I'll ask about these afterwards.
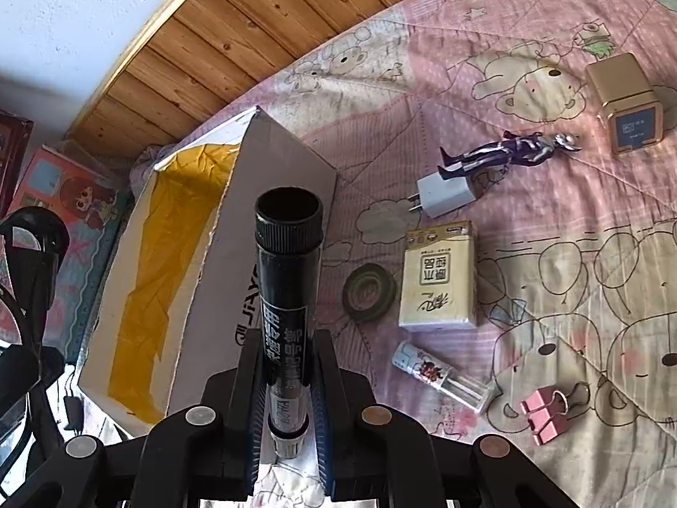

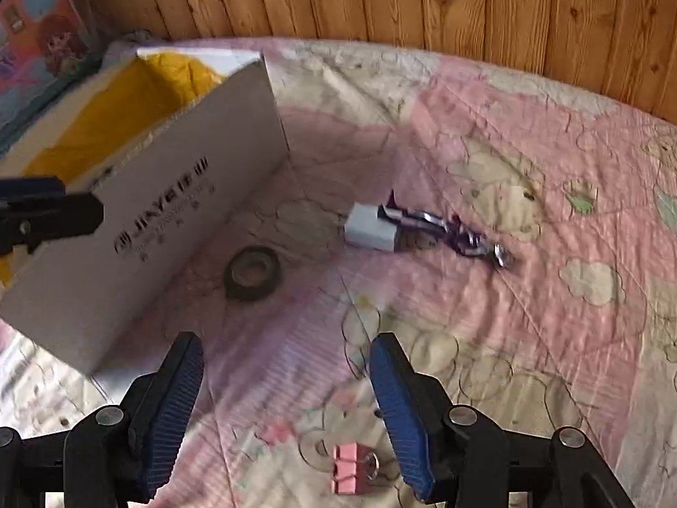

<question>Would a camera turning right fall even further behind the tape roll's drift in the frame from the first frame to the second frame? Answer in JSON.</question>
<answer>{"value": "yes"}</answer>
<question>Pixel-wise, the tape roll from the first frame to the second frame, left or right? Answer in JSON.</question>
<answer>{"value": "left"}</answer>
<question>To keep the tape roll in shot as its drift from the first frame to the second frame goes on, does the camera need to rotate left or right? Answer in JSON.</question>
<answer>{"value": "left"}</answer>
